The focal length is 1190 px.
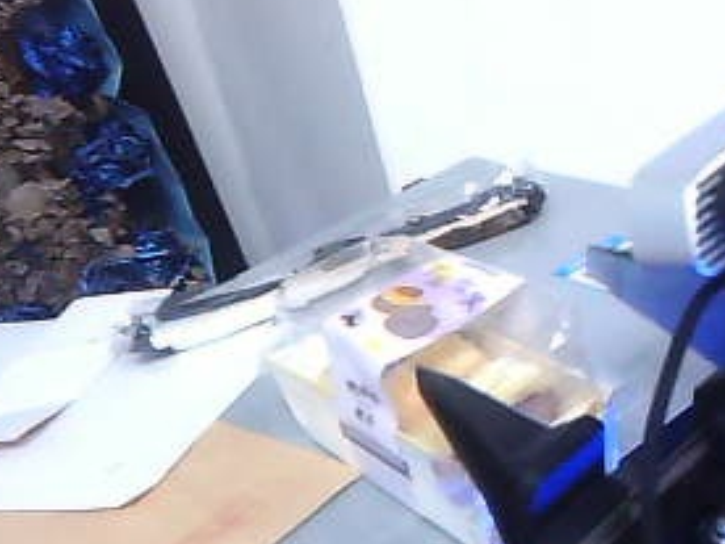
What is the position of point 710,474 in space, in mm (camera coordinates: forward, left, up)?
(291, -87, -51)

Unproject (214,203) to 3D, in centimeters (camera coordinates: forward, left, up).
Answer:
(78.6, 9.3, 4.3)

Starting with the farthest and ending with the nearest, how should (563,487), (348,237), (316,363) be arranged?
(348,237)
(316,363)
(563,487)

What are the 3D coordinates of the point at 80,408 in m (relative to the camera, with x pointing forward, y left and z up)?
(0.532, 0.119, -0.059)

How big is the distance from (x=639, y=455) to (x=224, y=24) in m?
0.670

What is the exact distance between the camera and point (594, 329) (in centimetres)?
49.0

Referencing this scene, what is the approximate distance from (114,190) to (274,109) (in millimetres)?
172

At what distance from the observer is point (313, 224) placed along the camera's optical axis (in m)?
0.926

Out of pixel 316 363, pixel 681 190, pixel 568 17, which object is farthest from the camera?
pixel 568 17

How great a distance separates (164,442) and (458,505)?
0.157m

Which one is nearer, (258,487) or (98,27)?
(258,487)

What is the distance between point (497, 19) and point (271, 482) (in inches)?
19.47

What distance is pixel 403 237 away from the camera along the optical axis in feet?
1.974

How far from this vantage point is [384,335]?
1.277 ft

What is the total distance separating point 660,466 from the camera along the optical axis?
11.34 inches

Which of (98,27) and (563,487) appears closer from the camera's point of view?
(563,487)

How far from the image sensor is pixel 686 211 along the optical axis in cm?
24.1

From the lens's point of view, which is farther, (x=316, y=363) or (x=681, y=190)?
(x=316, y=363)

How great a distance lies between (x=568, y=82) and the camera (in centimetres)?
90.4

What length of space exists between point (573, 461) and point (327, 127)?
1.942 feet

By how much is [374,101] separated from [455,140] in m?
0.079

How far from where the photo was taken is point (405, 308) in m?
0.398

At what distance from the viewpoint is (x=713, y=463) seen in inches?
11.50
